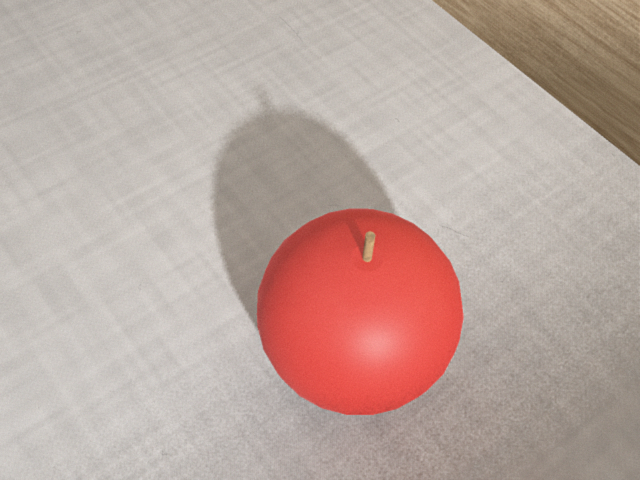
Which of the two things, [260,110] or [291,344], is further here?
[260,110]

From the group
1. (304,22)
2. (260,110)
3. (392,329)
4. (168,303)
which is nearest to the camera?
(392,329)

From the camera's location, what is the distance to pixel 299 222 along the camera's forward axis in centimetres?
28.3

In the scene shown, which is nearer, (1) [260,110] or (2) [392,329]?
(2) [392,329]

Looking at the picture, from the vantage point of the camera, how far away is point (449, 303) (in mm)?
213

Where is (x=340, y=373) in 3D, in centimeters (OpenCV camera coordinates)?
(0.5, 3.5, 20.6)

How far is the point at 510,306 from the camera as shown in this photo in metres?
0.27

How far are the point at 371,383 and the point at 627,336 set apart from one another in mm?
103

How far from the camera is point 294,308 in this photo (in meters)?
0.21

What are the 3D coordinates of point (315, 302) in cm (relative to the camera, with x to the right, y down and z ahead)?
(-0.1, 1.6, 20.5)

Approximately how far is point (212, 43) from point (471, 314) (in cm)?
16.1

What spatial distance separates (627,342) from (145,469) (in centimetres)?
15.8

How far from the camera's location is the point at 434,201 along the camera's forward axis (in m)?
0.29

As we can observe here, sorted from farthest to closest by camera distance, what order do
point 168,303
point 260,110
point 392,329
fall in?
point 260,110 → point 168,303 → point 392,329

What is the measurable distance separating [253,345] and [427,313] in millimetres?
70

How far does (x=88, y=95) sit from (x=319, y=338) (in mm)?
166

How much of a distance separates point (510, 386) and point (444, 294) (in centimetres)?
5.5

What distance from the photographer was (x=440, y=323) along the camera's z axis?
0.687 feet

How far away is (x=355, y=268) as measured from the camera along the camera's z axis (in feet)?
0.68

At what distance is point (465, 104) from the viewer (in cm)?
32.0

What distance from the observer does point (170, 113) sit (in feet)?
1.02

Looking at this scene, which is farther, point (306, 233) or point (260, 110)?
point (260, 110)

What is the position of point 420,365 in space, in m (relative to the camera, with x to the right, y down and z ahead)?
(0.026, 0.033, 0.208)
